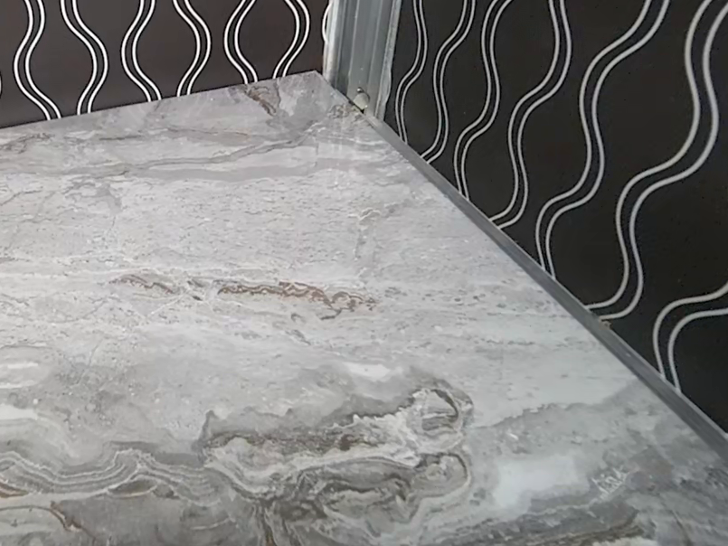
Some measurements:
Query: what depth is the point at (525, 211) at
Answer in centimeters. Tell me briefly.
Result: The z-distance from the camera to the point at (525, 211) is 41.4 centimeters.
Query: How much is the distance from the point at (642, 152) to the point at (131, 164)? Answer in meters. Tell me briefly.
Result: Measured in 3D, the distance from the point at (642, 152) to the point at (131, 164) is 0.265 meters.
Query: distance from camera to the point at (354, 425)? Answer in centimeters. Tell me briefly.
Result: The camera is separated from the point at (354, 425) by 24.7 centimeters.
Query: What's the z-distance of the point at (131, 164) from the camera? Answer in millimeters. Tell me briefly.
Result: Along the camera's viewing axis, the point at (131, 164) is 362 millimeters out.
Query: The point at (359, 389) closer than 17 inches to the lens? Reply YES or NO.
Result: YES
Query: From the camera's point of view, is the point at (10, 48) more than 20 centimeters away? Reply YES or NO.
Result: YES
